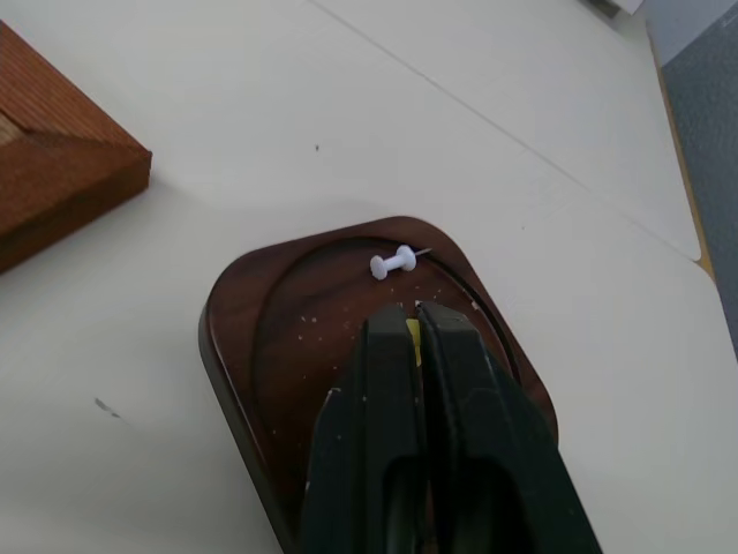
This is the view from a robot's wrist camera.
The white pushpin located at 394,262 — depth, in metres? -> 0.139
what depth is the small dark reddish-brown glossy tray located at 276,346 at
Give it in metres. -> 0.112
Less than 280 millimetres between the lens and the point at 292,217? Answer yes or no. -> Yes.
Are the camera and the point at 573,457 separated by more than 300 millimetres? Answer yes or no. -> No.
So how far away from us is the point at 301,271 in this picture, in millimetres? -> 126
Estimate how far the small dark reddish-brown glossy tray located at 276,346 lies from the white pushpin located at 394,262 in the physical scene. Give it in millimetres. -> 46
